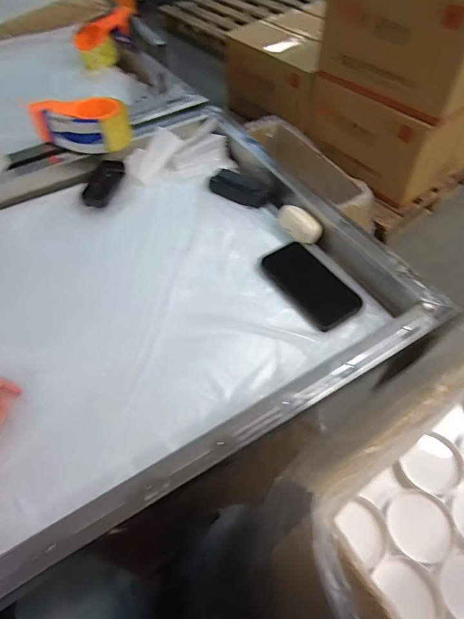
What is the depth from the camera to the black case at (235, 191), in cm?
66.0
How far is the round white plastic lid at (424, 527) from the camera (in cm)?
48.2
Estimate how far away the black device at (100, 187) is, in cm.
66.8
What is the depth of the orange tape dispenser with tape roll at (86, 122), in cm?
69.9
